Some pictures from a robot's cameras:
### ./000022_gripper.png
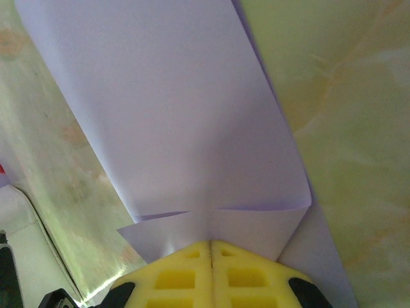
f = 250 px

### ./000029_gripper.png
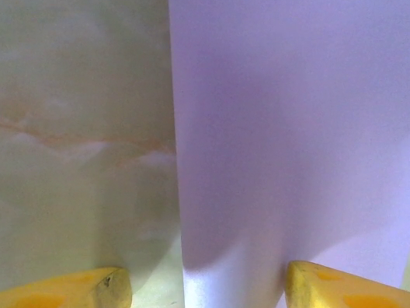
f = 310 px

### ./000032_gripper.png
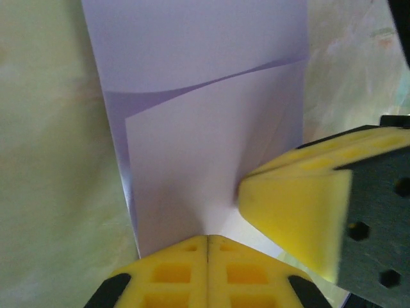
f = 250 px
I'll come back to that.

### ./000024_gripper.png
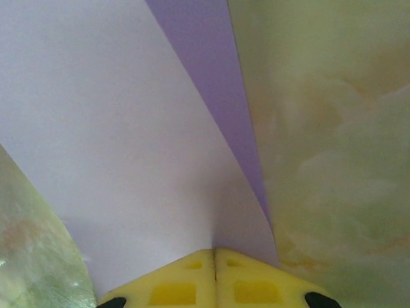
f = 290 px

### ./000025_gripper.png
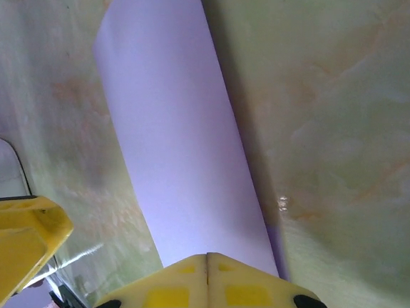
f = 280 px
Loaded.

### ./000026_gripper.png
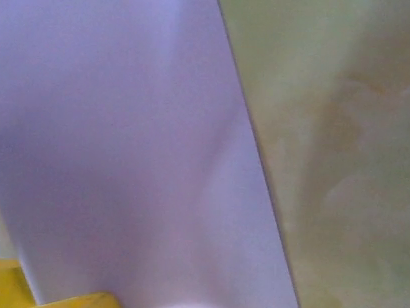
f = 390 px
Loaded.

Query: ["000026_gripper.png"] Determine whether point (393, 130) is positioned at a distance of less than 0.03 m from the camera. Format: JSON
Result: {"estimate": false}
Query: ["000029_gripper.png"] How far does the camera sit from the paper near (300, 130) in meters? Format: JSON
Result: {"estimate_m": 0.088}
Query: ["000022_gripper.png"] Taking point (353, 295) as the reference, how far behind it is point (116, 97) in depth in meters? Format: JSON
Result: {"estimate_m": 0.046}
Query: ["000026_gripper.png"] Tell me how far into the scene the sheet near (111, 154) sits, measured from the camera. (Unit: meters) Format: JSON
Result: {"estimate_m": 0.108}
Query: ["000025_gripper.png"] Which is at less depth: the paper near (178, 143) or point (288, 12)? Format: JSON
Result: {"estimate": "point (288, 12)"}
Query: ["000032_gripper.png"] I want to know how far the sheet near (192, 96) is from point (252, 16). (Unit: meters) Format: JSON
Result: {"estimate_m": 0.039}
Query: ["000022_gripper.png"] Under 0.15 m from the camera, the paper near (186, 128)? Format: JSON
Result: {"estimate": true}
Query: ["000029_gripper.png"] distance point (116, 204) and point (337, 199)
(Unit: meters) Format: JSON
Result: {"estimate_m": 0.068}
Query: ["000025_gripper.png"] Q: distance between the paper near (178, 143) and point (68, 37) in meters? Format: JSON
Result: {"estimate_m": 0.116}
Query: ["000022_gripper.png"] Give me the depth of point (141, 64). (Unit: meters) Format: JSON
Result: {"estimate_m": 0.084}
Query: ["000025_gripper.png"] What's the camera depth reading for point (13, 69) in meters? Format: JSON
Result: {"estimate_m": 0.294}
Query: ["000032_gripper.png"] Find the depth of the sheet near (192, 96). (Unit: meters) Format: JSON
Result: {"estimate_m": 0.077}
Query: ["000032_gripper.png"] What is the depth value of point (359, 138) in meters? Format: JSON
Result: {"estimate_m": 0.101}
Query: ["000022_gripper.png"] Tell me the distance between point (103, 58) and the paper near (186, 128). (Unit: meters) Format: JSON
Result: {"estimate_m": 0.048}
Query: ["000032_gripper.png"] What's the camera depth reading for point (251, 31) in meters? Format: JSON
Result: {"estimate_m": 0.089}
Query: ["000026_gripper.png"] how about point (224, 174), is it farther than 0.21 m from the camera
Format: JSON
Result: {"estimate": false}
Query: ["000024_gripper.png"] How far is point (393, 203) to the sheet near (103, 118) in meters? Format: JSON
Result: {"estimate_m": 0.088}
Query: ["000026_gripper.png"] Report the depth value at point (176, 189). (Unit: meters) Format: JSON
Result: {"estimate_m": 0.097}
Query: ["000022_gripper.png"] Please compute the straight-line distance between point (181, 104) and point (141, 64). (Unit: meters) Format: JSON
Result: {"estimate_m": 0.021}
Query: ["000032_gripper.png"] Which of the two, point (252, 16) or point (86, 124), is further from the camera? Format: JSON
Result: {"estimate": "point (252, 16)"}
